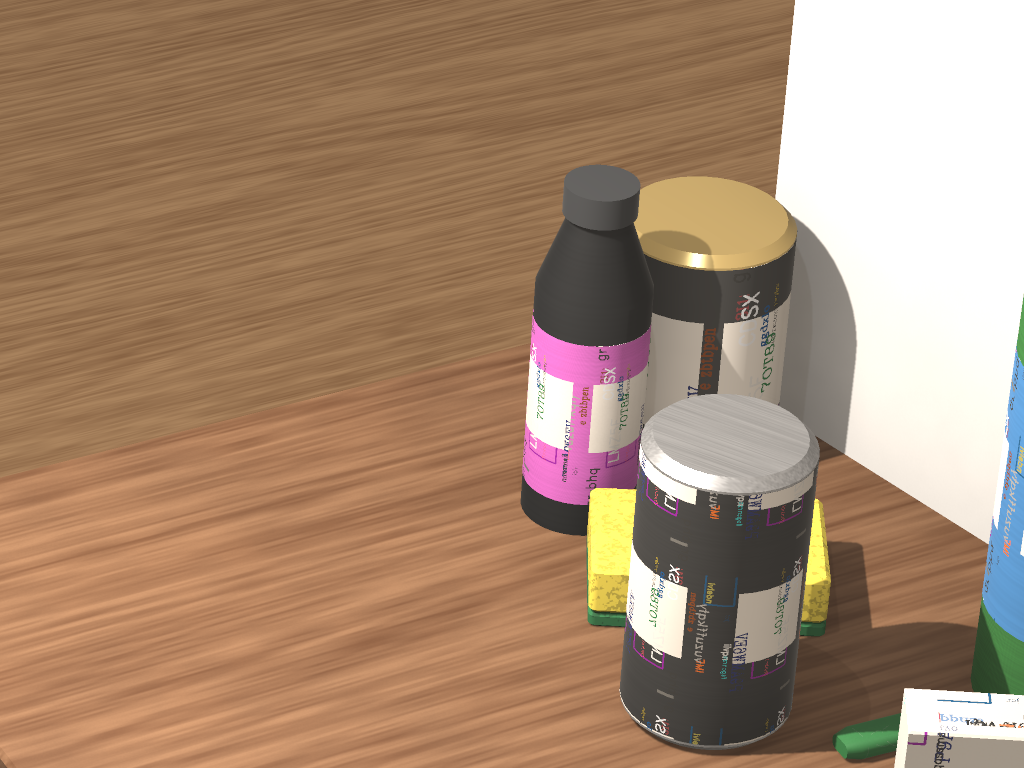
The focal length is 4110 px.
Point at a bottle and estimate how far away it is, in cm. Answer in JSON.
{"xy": [587, 352], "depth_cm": 162.5}
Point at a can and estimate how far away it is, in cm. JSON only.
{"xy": [718, 570], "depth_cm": 150.3}
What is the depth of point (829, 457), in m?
1.731
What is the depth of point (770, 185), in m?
3.384
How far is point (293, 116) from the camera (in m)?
3.442
